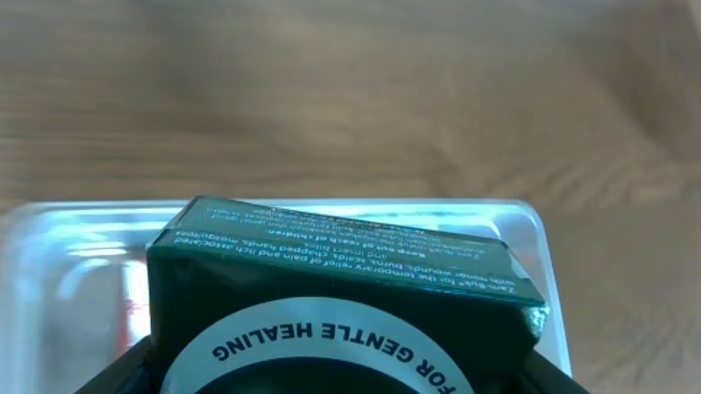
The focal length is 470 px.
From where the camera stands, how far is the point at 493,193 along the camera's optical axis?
45.4 centimetres

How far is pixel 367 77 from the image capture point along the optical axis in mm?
417

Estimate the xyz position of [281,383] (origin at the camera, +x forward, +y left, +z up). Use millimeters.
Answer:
(72, 11, -29)

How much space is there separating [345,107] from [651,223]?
0.39m

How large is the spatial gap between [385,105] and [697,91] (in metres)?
0.52

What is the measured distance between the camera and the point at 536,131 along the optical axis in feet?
1.65

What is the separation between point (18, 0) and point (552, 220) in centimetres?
48.7

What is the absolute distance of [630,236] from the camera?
1.751 feet

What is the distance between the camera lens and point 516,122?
493mm

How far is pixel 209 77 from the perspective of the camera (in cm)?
34.7

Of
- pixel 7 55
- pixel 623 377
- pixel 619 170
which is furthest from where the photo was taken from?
pixel 619 170

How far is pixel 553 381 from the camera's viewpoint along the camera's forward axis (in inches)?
2.92

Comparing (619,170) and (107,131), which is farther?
(619,170)

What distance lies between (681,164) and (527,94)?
258 millimetres

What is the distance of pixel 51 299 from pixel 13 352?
34 mm

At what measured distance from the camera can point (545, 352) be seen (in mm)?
435

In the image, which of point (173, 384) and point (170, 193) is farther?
point (170, 193)

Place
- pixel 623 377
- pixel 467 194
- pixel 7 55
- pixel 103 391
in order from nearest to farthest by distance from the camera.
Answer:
pixel 103 391, pixel 7 55, pixel 467 194, pixel 623 377

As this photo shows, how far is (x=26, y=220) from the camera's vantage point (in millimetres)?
270

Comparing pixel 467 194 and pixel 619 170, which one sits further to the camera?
pixel 619 170

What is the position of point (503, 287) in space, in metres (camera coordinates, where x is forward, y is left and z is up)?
(0.074, -0.023, -0.014)

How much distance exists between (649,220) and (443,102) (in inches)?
11.66

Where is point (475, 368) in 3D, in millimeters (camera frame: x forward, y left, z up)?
(75, -19, -27)
